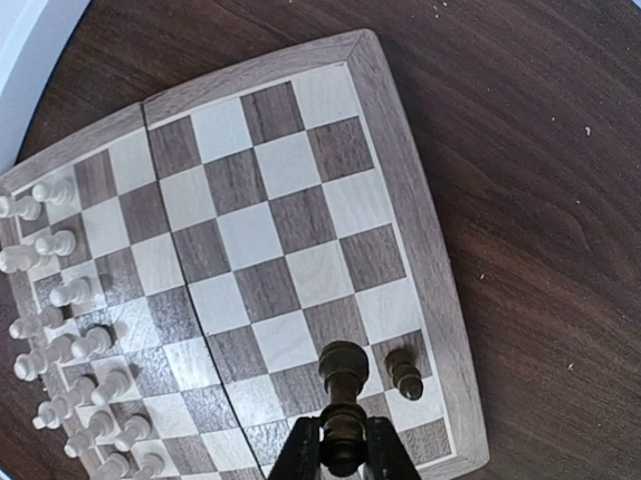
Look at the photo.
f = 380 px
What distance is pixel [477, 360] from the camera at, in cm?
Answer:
22.8
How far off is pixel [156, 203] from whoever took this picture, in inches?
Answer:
7.9
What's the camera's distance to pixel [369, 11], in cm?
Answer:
21.9
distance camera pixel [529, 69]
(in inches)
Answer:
8.6
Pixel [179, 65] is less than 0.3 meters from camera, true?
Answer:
Yes.
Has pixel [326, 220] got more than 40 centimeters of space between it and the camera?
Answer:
No.
